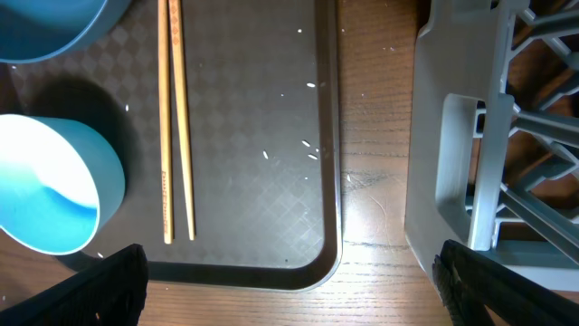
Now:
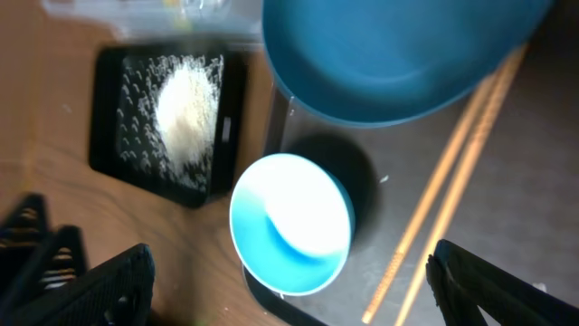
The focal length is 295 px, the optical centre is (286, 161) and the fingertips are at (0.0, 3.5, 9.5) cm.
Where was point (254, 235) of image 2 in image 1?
[34, 211]
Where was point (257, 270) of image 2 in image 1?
[43, 244]
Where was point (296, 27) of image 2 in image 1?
out of view
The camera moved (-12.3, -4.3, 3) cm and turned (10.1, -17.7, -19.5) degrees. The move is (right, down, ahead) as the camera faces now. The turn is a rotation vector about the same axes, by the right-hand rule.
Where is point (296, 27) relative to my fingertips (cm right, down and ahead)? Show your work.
Same point in image 1: out of view, so can't triangulate
Depth ~ 27.2 cm
Right of the camera = (x - centre x) * depth / focal length = (296 - 286) * 27.2 / 295 = 0.9 cm
Down from the camera = (y - centre y) * depth / focal length = (27 - 161) * 27.2 / 295 = -12.4 cm
From the fingertips = (right, down, depth) - fingertips = (0.9, -12.4, 27.2) - (0.0, 3.5, 9.5) = (0.9, -15.9, 17.7) cm
Between the fingers? no
